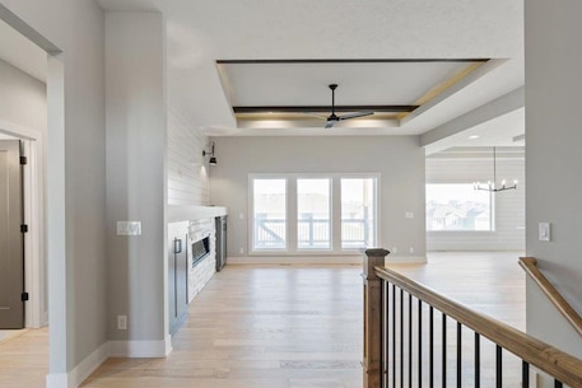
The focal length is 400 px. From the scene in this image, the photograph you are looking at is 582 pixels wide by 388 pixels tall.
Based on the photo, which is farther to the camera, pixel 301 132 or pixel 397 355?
pixel 301 132

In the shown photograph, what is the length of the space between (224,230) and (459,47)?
5.81 m

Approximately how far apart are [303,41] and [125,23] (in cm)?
162

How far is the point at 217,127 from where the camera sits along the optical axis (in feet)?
25.1

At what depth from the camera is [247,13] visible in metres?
3.43

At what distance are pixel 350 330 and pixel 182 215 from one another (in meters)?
2.14

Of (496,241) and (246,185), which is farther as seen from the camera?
(496,241)

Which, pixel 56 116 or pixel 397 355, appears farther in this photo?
pixel 397 355

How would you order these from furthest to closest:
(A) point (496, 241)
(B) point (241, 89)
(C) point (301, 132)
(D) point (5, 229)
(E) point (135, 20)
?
(A) point (496, 241)
(C) point (301, 132)
(B) point (241, 89)
(D) point (5, 229)
(E) point (135, 20)

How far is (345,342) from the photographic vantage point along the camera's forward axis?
145 inches

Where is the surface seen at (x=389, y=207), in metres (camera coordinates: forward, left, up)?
(9.08, -2.17, -0.33)

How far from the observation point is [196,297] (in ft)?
18.0

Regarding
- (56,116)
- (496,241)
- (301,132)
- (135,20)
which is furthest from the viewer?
(496,241)

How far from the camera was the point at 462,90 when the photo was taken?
5765 mm

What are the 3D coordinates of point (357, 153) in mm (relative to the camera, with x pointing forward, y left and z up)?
(9112, -1462, 894)

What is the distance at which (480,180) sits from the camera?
37.8 ft

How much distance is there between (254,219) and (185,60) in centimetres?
502

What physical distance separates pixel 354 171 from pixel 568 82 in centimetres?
653

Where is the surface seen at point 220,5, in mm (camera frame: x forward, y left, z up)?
(3302, 571, 1513)

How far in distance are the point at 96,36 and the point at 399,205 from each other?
23.9 feet

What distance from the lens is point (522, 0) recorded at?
3.38 meters

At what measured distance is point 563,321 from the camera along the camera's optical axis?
254 centimetres

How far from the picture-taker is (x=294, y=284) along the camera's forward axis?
6.51m
